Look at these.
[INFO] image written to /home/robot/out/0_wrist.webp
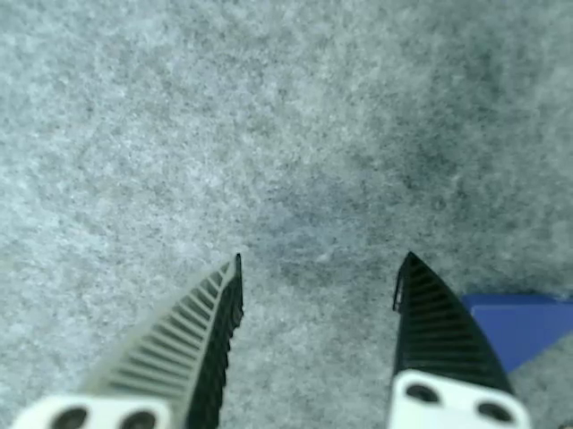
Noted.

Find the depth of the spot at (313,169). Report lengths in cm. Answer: 12.7
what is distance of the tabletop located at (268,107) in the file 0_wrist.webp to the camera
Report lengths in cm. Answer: 12.0
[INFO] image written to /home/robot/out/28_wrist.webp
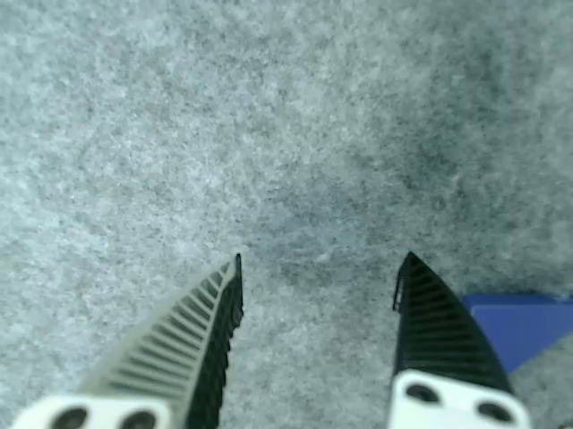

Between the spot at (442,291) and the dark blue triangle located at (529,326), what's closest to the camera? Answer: spot at (442,291)
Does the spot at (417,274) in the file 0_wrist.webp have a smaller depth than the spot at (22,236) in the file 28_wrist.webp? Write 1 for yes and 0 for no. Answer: 1
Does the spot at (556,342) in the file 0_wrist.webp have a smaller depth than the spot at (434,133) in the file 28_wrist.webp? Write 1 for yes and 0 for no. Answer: 0
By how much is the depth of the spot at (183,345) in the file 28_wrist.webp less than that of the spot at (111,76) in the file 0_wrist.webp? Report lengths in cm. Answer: 2.6
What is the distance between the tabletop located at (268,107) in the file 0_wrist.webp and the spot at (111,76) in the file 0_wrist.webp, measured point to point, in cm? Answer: 4.5
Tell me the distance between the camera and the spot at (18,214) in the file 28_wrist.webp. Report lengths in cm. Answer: 12.7
